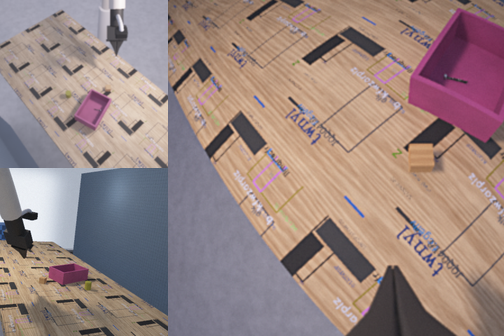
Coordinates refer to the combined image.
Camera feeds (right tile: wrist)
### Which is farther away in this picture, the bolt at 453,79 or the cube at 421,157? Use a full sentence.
Seen from the camera, of the bolt at 453,79 and the cube at 421,157 the further one is the bolt.

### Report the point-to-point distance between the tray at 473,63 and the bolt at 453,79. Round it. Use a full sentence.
A string stretched from the tray at 473,63 to the bolt at 453,79 would measure 5 centimetres.

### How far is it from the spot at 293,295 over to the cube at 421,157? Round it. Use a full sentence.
A string stretched from the spot at 293,295 to the cube at 421,157 would measure 105 centimetres.

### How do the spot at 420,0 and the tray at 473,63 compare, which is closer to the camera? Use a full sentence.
Checking the spot at 420,0 against the tray at 473,63, the one with less depth is the tray at 473,63.

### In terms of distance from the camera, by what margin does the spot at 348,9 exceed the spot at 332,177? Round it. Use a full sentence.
The difference in camera distance, the spot at 348,9 minus the spot at 332,177, is 8 centimetres.

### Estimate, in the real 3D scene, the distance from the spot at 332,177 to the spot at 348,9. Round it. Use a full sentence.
The 3D distance between the spot at 332,177 and the spot at 348,9 comes to 27 centimetres.

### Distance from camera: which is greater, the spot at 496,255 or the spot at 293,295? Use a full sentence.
Out of the spot at 496,255 and the spot at 293,295, the one further from the camera is the spot at 293,295.

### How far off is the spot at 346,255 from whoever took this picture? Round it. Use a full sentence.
Seen from the camera, the spot at 346,255 lies at a depth of 24 centimetres.

